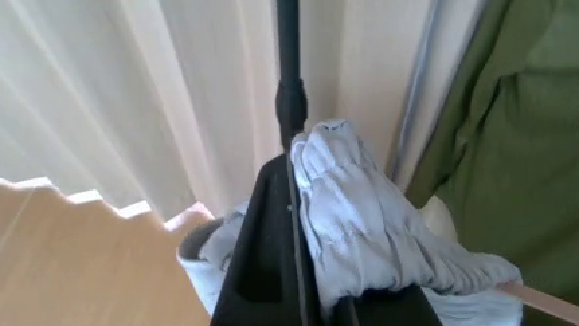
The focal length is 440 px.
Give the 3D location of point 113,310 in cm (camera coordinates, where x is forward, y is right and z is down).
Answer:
(117.2, -48.9, 41.0)

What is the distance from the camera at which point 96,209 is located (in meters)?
1.35

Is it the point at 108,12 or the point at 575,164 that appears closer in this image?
the point at 575,164

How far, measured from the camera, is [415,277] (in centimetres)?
8.4

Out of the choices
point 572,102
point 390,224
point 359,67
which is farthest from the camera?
point 359,67

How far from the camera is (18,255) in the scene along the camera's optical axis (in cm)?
128.9

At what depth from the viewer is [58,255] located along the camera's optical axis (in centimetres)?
127.7

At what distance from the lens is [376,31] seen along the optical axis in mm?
625

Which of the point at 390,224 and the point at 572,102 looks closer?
the point at 390,224

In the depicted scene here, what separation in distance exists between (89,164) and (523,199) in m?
0.97

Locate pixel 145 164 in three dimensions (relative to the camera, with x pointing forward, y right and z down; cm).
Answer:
(108.0, -35.9, 0.4)

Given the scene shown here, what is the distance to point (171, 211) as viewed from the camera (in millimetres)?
1267

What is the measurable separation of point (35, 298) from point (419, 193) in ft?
3.60

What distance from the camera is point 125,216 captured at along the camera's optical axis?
133.3cm

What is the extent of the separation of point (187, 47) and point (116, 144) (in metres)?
0.37

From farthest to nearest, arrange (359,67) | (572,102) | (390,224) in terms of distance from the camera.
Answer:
(359,67) → (572,102) → (390,224)

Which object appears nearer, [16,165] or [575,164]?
[575,164]

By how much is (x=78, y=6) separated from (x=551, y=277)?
0.76 metres

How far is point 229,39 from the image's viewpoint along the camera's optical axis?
0.73m

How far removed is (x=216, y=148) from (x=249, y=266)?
0.88 metres

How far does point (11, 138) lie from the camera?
113.7 cm

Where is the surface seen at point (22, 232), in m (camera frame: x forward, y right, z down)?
(1.331, -0.844, 0.220)

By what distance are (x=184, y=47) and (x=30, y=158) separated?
80.2cm
